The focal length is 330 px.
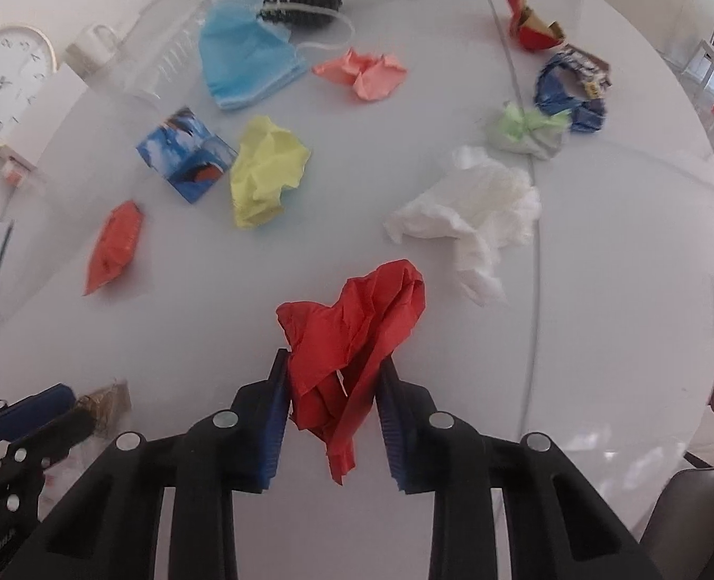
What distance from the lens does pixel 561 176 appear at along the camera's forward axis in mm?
164

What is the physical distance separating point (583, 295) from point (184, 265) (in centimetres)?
23.7

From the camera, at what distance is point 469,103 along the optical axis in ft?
0.623

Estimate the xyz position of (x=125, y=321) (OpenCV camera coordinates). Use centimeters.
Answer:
(-16.3, 2.4, 18.7)

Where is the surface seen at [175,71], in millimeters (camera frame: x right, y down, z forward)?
(-212, -263, 280)

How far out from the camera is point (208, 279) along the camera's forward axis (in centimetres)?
18.4

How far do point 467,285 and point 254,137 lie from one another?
0.483 feet

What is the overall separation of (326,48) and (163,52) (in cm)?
15.8

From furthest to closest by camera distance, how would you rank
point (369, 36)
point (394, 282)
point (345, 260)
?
1. point (369, 36)
2. point (345, 260)
3. point (394, 282)

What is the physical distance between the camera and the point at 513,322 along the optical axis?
0.485ft

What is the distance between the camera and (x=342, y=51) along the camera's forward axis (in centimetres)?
22.9

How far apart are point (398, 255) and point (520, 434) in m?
0.111

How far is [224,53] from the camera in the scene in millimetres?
201

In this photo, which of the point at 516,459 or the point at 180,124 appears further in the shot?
the point at 180,124

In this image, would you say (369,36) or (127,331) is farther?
(369,36)

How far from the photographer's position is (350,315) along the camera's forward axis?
114 millimetres

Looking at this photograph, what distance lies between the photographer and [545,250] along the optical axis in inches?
6.07

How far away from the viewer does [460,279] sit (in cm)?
14.2

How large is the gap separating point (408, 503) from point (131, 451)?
12.5cm

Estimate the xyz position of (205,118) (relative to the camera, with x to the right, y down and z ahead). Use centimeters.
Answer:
(-13.0, -14.9, 23.3)

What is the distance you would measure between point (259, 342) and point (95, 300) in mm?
161

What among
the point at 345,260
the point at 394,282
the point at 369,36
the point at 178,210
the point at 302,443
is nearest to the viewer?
the point at 394,282

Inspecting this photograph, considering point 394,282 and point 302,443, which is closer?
point 394,282
